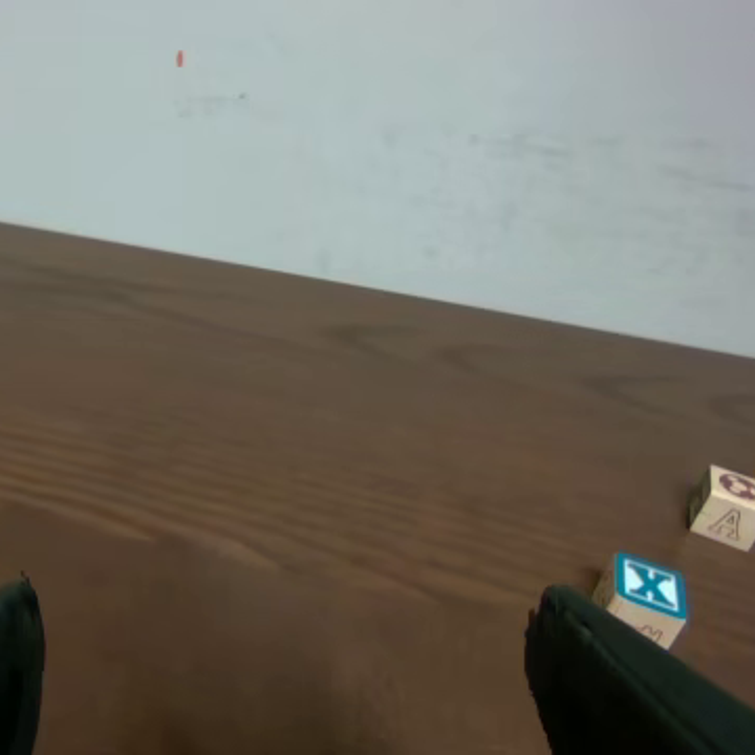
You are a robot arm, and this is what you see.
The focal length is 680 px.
L/R offset to the block at pixel (640,590) (millimeters; use signs: + is right):
154
end effector to the block at pixel (640,590) axial (millimeters):
155
